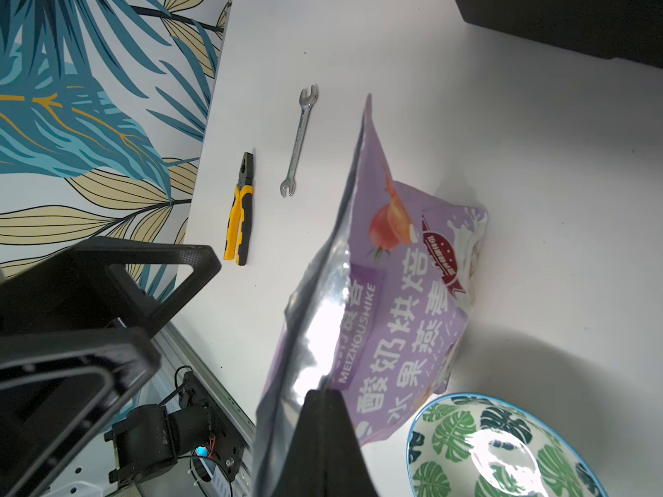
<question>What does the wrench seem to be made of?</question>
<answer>Shiny metal</answer>
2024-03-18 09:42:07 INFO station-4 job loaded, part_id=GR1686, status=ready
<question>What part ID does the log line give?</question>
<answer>GR1686</answer>
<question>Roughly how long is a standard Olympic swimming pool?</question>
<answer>50 metres</answer>
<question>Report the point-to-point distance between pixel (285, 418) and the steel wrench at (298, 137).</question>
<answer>Somewhere around 36.9 cm.</answer>
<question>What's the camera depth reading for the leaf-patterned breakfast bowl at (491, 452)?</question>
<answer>24.7 cm or so.</answer>
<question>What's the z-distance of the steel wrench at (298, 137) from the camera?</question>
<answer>Roughly 40.4 cm from the viewpoint.</answer>
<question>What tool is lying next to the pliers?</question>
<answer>A double-ended wrench is lying next to the pliers.</answer>
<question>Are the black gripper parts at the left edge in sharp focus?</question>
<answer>No, they look somewhat blurry</answer>
